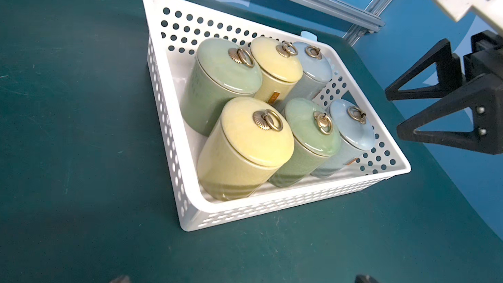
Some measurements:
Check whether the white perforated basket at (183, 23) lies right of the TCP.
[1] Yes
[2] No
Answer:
2
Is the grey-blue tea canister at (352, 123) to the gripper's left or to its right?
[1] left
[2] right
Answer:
2
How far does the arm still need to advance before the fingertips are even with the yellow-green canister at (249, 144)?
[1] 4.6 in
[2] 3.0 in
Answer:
1
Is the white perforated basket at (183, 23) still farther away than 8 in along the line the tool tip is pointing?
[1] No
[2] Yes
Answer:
2
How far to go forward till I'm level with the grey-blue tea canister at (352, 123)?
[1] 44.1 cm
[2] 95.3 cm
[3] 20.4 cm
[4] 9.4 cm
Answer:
3
